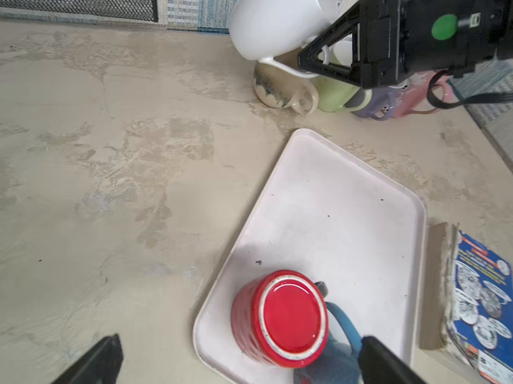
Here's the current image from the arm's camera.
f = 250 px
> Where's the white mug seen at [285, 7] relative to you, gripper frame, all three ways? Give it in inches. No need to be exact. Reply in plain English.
Should be 2 in to the right, 5 in up and 9 in forward.
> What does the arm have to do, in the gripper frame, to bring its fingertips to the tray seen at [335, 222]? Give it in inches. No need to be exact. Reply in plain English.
In the gripper's frame, the offset from the fingertips to the tray seen at [335, 222] is 6 in to the right, 6 in down and 11 in forward.
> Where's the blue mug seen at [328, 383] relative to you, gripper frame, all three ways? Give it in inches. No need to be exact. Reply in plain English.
Should be 3 in to the right, 7 in down and 3 in forward.
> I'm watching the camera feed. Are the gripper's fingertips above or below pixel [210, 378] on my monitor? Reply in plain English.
In the picture, the gripper's fingertips are above pixel [210, 378].
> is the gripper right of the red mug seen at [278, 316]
no
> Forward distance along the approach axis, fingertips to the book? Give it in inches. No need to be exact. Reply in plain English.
7 in ahead.
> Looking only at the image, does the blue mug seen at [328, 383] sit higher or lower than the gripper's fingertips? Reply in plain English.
The blue mug seen at [328, 383] is lower in the image.
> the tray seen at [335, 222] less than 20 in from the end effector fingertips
yes
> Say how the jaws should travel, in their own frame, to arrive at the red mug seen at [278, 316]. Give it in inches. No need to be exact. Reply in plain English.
The TCP reaches the red mug seen at [278, 316] after a tool-frame translation of 2 in to the right, 5 in down and 4 in forward.
